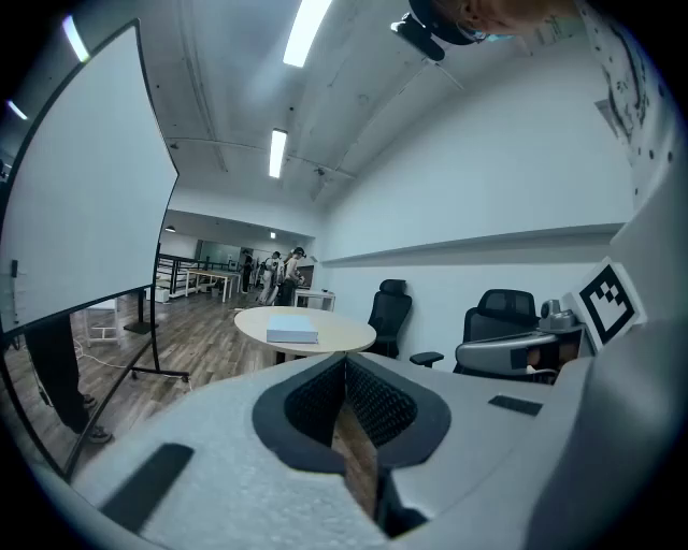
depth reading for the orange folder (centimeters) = Can't see any orange folder
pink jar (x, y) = Can't see any pink jar
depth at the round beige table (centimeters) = 95
